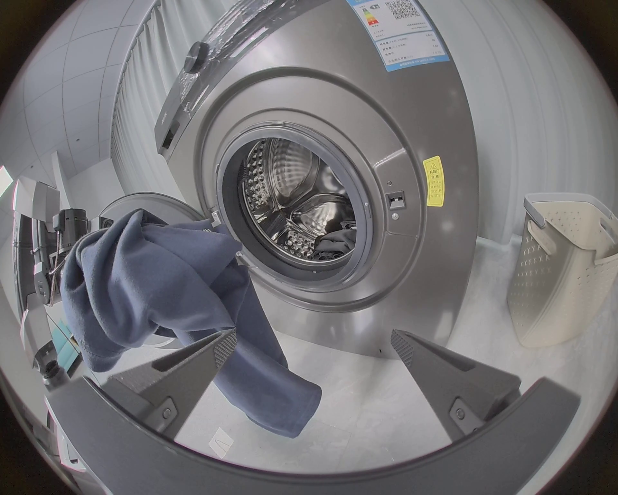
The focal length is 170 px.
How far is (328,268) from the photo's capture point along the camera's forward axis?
38.3cm

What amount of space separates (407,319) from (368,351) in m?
0.213

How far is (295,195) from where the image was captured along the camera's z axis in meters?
0.598

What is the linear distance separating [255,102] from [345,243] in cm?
34.5

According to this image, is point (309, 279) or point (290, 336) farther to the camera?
point (290, 336)

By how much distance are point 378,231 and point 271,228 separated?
379 mm

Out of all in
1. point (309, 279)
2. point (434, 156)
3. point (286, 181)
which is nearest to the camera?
point (434, 156)

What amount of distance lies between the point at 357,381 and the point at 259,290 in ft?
1.313

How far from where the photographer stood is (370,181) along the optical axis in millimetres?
194

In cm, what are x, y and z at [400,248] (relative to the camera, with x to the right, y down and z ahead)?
(13.0, 0.2, 22.1)

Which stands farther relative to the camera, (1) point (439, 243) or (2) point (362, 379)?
(2) point (362, 379)

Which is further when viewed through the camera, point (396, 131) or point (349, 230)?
point (349, 230)

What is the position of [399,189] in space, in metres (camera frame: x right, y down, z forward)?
(0.109, -0.070, 0.180)

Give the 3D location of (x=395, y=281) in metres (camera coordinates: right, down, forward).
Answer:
(0.140, 0.056, 0.253)

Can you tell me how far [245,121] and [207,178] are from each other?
17.2 centimetres

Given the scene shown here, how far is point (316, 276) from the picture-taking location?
375 millimetres

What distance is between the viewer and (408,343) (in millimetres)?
76

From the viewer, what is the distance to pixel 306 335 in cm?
54.3

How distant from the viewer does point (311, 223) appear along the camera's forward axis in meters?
0.660

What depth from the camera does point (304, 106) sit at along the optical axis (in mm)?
171

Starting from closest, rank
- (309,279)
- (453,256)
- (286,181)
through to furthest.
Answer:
(453,256) < (309,279) < (286,181)

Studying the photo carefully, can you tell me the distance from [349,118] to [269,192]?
510 millimetres

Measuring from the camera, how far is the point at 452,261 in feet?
0.614
